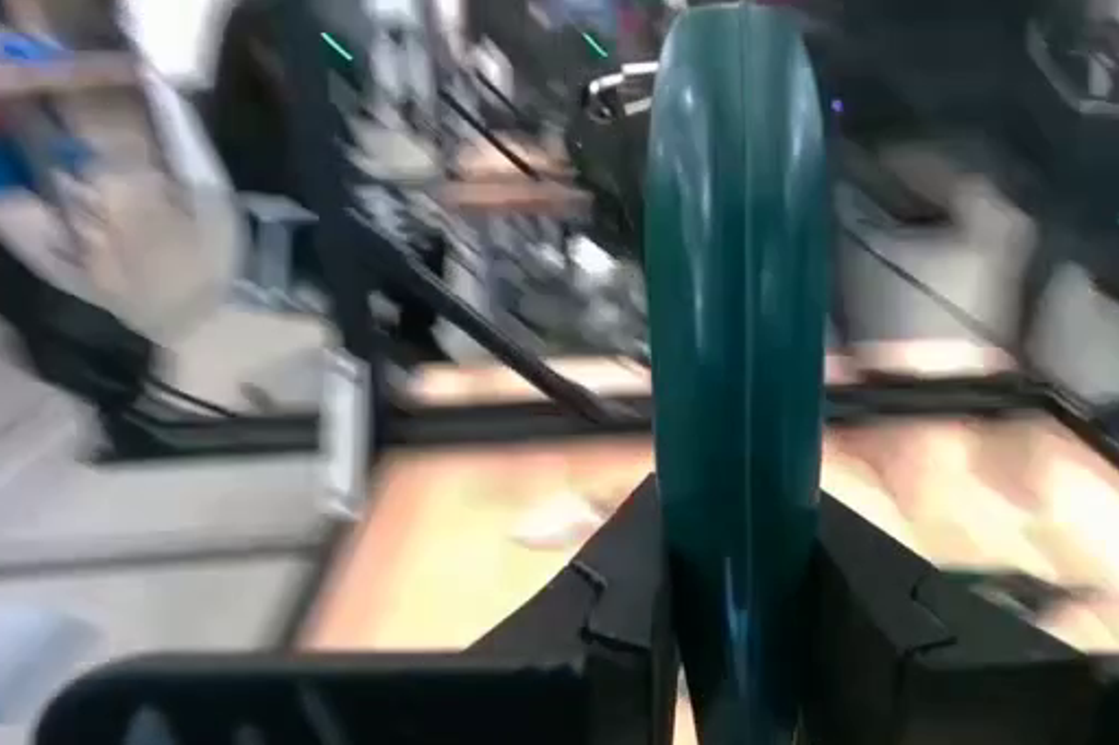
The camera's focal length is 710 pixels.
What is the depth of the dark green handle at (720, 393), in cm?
8.1
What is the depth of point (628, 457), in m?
0.71
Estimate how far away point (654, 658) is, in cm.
6.6
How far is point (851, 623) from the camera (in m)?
0.07
